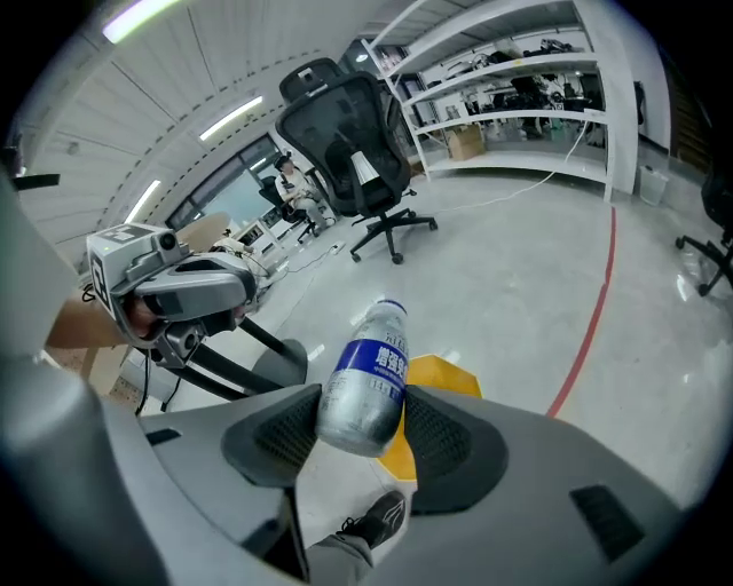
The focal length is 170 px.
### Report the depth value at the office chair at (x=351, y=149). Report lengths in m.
0.696

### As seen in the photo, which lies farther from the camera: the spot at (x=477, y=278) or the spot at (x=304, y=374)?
spot at (x=304, y=374)

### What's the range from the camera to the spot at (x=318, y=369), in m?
0.823

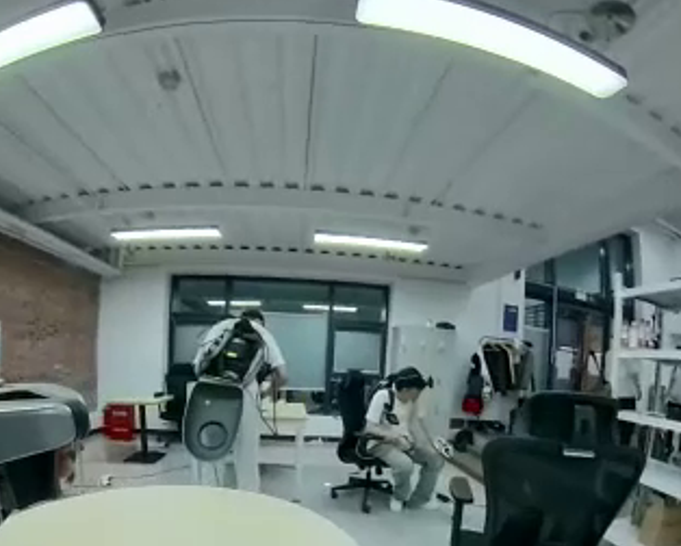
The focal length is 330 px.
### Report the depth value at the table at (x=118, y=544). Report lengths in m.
0.513

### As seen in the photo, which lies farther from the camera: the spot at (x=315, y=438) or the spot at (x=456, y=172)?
spot at (x=315, y=438)

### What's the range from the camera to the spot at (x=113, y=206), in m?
3.170

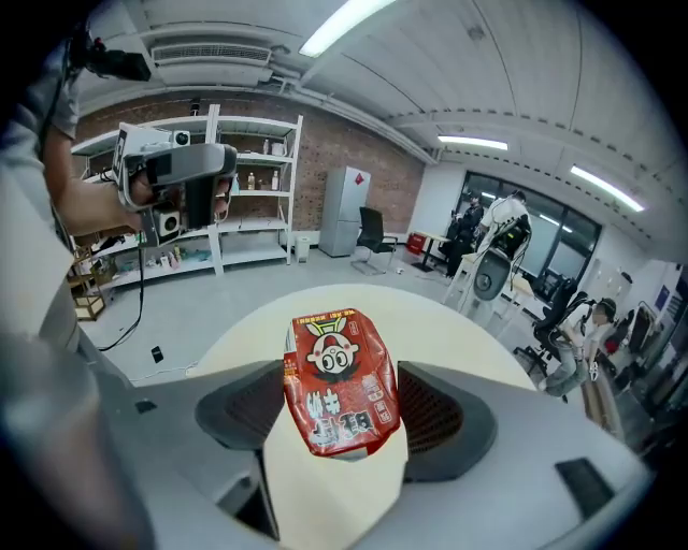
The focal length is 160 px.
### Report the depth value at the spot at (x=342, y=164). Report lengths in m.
2.661

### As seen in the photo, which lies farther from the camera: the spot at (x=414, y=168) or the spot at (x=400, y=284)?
spot at (x=414, y=168)

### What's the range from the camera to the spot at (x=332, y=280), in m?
2.257

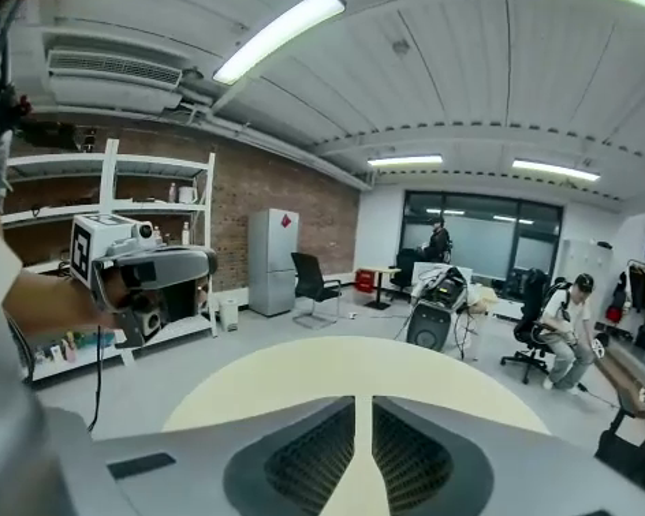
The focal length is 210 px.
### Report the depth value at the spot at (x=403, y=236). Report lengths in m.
4.967

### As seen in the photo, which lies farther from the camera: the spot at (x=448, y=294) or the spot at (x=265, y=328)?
spot at (x=265, y=328)

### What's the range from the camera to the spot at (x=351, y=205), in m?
5.326

